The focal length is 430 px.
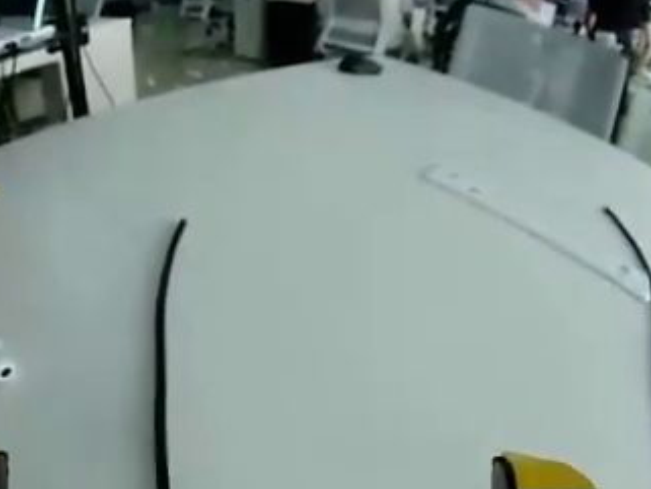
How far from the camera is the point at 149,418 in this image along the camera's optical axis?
20.8cm

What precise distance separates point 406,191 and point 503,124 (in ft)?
1.35

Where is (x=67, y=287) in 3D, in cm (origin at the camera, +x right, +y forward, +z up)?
(-19.0, 27.9, -3.2)

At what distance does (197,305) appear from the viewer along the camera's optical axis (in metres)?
0.29

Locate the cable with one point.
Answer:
(161,362)

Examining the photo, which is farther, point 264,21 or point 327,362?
point 264,21

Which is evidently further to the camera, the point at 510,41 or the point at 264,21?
the point at 264,21

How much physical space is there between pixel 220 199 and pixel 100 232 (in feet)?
0.39

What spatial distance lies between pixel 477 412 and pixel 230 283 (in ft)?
0.64

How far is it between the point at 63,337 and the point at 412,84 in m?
0.84

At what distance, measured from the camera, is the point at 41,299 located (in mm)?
263

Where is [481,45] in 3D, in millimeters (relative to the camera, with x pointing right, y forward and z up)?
(421, 973, 496)

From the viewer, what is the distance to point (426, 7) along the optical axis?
10.911ft

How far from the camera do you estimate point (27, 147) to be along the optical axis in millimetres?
469

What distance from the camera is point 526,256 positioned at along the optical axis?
15.33 inches

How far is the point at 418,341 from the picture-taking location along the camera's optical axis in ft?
0.94

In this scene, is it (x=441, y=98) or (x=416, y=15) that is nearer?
(x=441, y=98)

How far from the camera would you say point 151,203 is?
0.39 m
